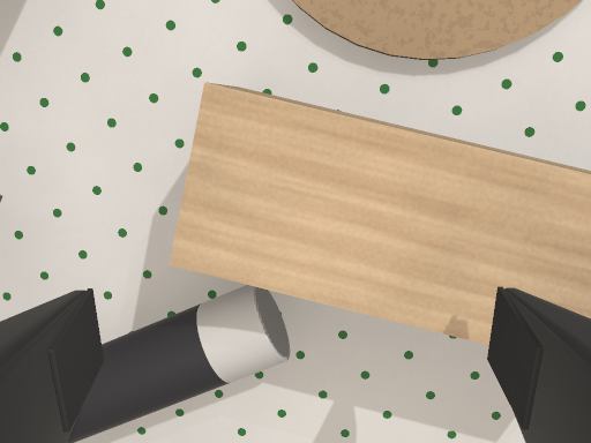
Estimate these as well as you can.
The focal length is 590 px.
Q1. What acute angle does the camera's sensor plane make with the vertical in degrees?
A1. 78

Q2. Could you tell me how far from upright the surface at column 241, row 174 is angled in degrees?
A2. 90

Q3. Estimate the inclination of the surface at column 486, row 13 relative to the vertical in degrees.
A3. 90

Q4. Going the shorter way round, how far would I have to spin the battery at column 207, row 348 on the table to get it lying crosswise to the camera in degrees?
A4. 24

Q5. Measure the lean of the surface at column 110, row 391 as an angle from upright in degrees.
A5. 82

